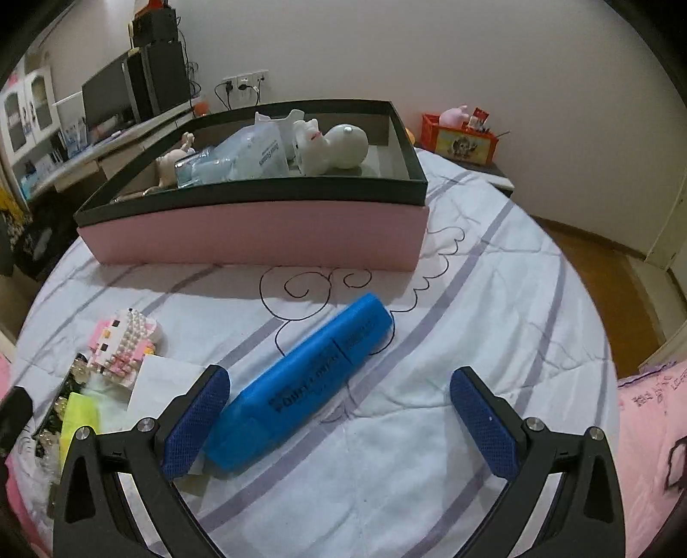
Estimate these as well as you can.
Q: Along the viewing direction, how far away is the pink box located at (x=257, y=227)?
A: Looking through the camera, the pink box located at (x=257, y=227) is about 137 mm away.
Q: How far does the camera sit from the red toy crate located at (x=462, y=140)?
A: The distance from the camera to the red toy crate located at (x=462, y=140) is 889 mm.
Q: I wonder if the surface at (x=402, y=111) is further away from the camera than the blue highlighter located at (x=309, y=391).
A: Yes
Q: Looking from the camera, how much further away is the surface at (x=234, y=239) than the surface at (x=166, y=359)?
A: The surface at (x=234, y=239) sits deeper in the scene than the surface at (x=166, y=359), by 46 mm.
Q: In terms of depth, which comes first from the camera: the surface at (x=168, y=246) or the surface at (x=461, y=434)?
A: When the surface at (x=168, y=246) and the surface at (x=461, y=434) are compared by distance to the camera, the closer is the surface at (x=461, y=434).
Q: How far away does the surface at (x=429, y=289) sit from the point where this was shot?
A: The surface at (x=429, y=289) sits 143 mm from the camera.
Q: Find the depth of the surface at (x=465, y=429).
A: Measured from the camera, the surface at (x=465, y=429) is 94 mm away.
